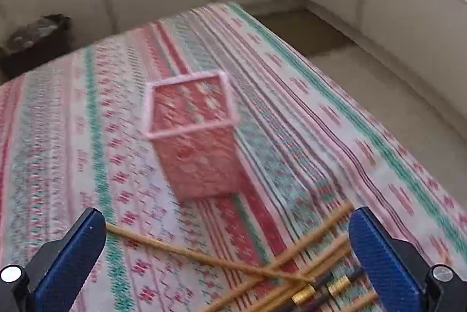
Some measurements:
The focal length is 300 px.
Which is closer: the striped cloth, the pink holder?
A: the pink holder
B: the striped cloth
Answer: A
How far apart, point to point, are the striped cloth at (44, 180) and the pink holder at (198, 136)?
A: 23.2 cm
B: 10.7 cm
Answer: A
Set the gripper width for the pink holder: how wide is it?
A: 4.7 cm
B: 7.5 cm
Answer: B
What length does the pink holder have?
A: 13.1 cm
B: 23.8 cm
Answer: A
